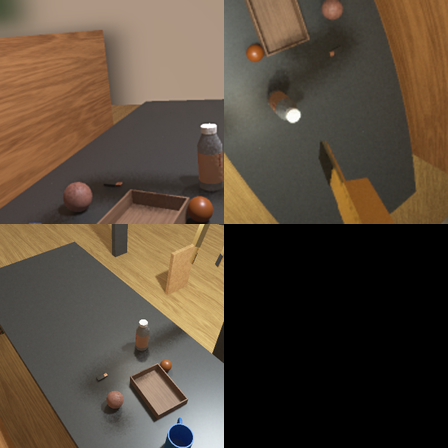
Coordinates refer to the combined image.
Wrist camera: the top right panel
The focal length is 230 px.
Query: distance camera the bottle at pixel x=284, y=106
(A) 498 mm
(B) 779 mm
(C) 1218 mm
Result: A
Query: distance camera the tray at pixel x=275, y=15
(A) 143 mm
(B) 514 mm
(C) 271 mm
Result: B
Query: distance camera point x=408, y=42
(A) 915 mm
(B) 1383 mm
Result: A
